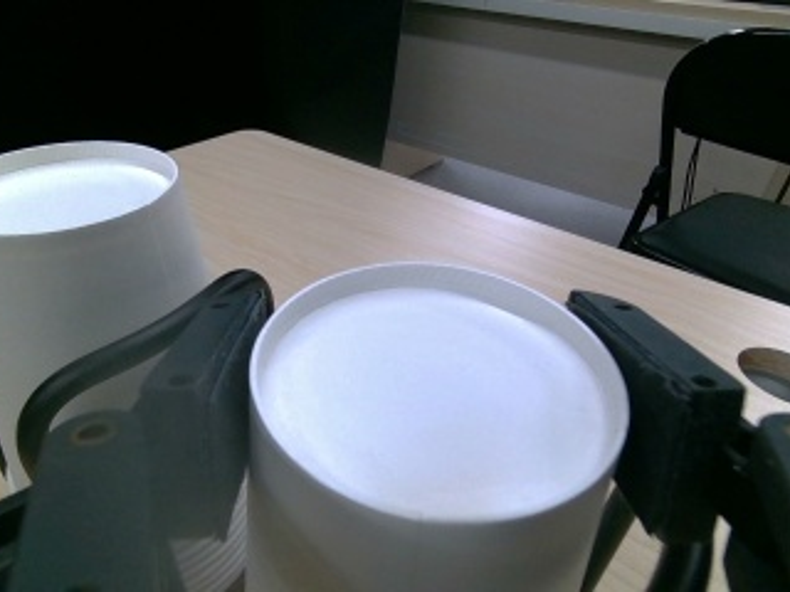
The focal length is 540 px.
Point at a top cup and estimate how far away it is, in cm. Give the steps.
Location: (438, 420)
Opposite edges: (250, 426), (628, 426)
Size in pixels = 628 - 250 = 378 px
Real size ≈ 5.1 cm
Distance from the camera = focal length · real size / size in pixels = 540 · 5.1 / 378 = 7.3 cm
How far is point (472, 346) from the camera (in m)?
0.088
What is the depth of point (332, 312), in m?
0.095
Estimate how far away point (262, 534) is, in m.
0.078
